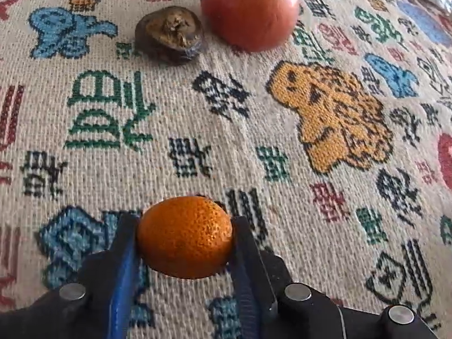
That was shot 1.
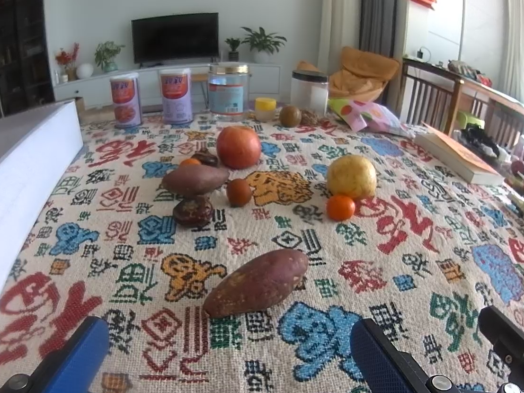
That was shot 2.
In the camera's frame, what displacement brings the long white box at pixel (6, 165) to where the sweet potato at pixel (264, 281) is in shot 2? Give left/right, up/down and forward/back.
Right: 28 cm / down: 11 cm / back: 4 cm

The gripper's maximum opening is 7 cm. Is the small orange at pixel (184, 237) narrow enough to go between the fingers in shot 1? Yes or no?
Yes

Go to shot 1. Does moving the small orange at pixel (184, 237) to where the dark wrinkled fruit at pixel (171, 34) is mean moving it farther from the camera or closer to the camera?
Farther

